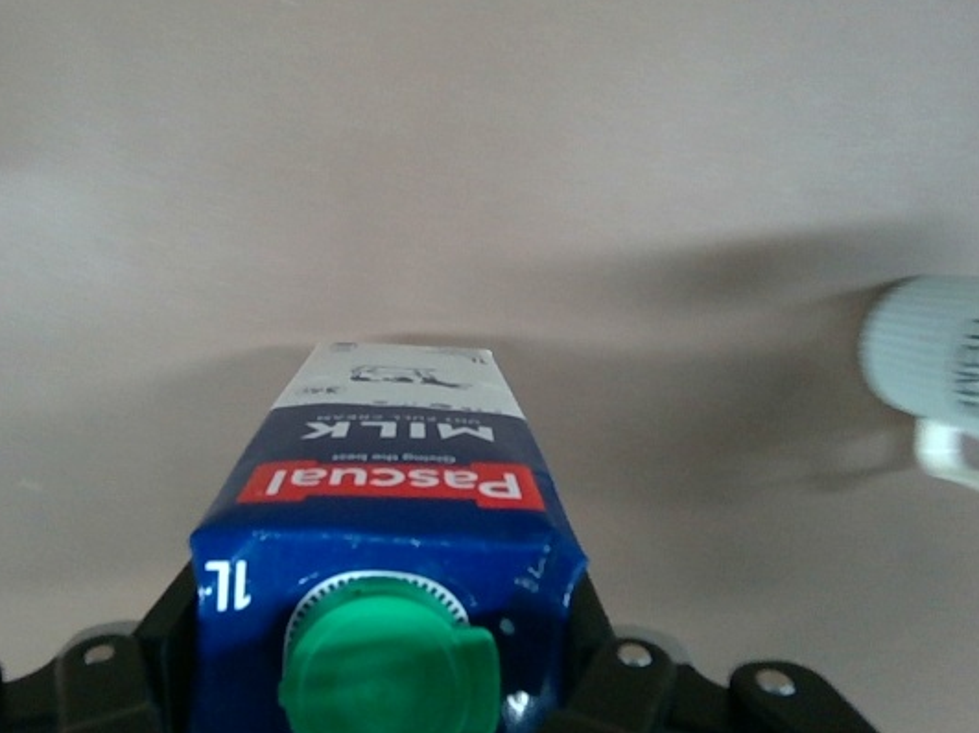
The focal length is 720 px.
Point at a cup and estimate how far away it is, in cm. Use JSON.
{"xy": [939, 336], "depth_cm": 32.8}
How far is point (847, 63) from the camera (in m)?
0.363
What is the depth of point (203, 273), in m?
0.353
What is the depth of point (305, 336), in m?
0.361
